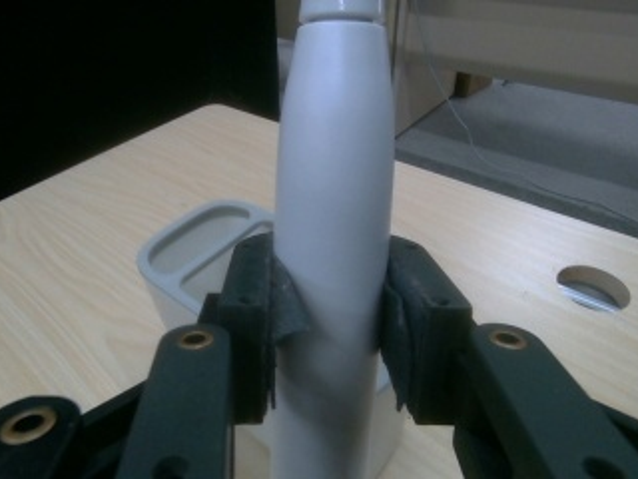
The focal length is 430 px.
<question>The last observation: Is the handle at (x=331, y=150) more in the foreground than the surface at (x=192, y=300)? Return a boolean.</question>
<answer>true</answer>
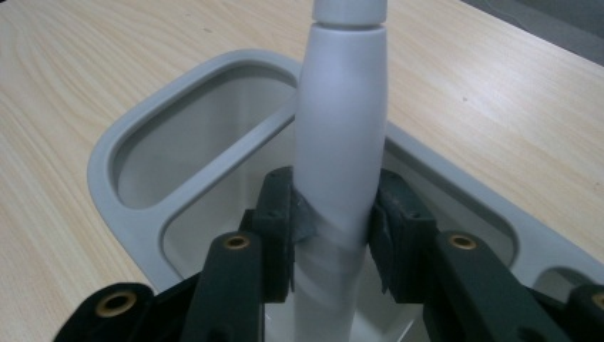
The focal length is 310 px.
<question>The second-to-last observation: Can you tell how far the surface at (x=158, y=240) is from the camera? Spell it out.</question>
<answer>two hundred thirty-four millimetres</answer>
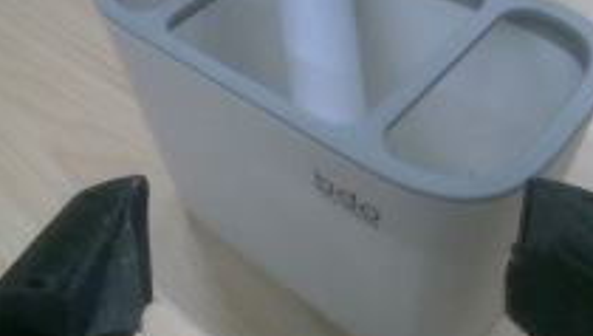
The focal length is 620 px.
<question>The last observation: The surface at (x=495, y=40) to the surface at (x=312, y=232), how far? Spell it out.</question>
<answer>seventy-six millimetres</answer>
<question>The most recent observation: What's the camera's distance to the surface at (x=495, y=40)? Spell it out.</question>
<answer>one hundred seventy-two millimetres</answer>
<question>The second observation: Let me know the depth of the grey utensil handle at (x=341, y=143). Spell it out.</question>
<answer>seventy-nine millimetres</answer>
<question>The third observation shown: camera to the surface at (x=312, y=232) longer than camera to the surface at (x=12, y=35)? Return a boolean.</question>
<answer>false</answer>
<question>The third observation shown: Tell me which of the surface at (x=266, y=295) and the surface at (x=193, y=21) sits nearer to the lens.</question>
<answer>the surface at (x=193, y=21)</answer>
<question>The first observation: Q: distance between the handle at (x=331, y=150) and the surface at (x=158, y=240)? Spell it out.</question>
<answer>one hundred seventy-nine millimetres</answer>
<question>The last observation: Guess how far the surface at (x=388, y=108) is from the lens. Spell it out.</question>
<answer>one hundred forty-nine millimetres</answer>
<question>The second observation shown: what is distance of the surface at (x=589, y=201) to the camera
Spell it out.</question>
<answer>two hundred three millimetres</answer>
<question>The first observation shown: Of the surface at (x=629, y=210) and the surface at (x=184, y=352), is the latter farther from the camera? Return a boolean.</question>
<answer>false</answer>
